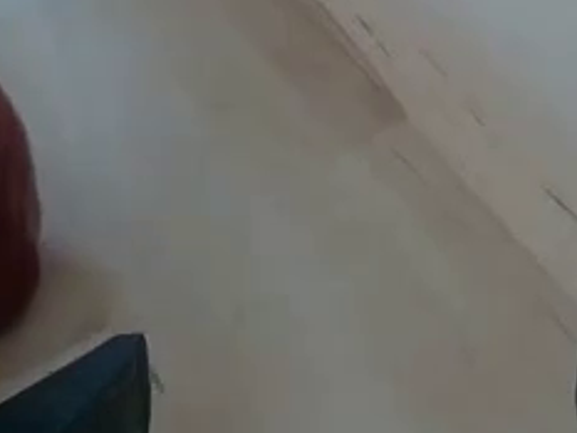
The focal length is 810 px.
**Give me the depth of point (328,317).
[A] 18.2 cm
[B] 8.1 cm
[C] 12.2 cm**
A

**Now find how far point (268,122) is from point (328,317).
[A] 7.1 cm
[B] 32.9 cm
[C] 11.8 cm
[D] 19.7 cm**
A

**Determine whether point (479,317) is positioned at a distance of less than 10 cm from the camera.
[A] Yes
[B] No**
B

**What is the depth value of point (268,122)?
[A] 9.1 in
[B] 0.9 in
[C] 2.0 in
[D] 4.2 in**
A

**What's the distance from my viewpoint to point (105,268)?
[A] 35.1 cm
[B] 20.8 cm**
B

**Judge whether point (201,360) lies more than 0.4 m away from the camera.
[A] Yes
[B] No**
B

